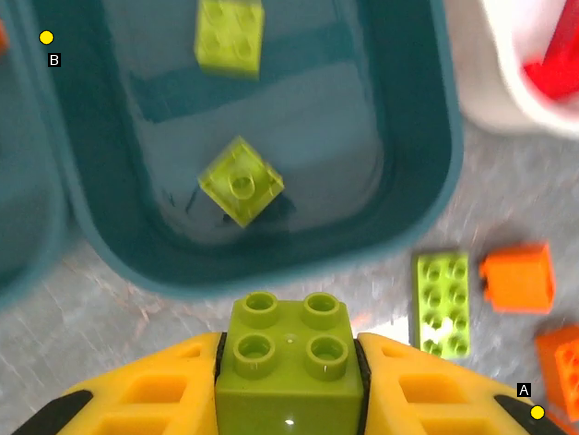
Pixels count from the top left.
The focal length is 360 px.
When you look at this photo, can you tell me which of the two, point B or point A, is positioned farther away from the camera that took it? point B
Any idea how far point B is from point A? 0.187 meters
